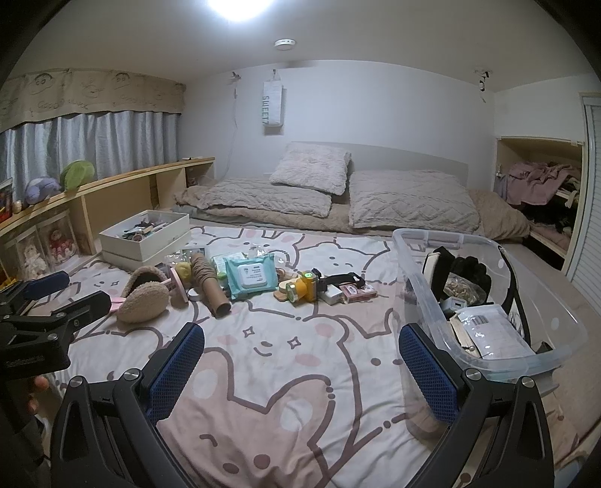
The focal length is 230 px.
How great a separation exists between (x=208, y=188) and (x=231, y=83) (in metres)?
0.794

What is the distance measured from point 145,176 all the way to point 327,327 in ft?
4.451

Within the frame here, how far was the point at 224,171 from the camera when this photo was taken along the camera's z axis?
147.3 cm

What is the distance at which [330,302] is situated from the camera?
1.839 ft

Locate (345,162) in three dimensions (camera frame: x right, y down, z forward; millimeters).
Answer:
(231, -520, 1178)

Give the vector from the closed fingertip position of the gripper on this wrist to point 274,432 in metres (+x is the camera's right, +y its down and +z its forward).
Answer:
(-0.041, 0.205, 0.122)

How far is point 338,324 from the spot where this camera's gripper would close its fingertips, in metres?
0.383

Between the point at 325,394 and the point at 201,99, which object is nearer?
the point at 325,394

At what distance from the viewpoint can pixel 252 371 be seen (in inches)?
14.08

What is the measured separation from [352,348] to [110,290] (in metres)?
0.692

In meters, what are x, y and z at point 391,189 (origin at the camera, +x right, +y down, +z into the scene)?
(0.431, -0.333, 1.033)

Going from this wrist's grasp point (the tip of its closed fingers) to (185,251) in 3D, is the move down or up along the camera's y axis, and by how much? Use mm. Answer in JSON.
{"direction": "up", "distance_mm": 55}

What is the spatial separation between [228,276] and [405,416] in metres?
0.490

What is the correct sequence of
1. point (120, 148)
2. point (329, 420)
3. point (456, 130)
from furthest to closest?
1. point (456, 130)
2. point (120, 148)
3. point (329, 420)

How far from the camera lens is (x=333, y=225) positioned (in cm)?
102.7

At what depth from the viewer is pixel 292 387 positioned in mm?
330

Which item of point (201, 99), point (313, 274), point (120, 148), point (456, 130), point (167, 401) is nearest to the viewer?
point (167, 401)

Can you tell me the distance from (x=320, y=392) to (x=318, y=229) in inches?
31.22

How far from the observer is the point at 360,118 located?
3.851ft

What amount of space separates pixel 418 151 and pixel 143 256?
4.905 ft

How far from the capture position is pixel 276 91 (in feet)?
3.584

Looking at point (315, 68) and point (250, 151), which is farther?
point (250, 151)

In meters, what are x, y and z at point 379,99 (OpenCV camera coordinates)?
(0.455, -0.951, 1.095)

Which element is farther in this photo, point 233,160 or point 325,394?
point 233,160

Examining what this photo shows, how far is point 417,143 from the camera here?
1.167 meters

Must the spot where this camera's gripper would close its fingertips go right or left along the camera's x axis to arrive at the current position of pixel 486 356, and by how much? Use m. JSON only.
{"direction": "right", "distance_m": 0.213}

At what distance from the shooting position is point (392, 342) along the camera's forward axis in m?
0.426
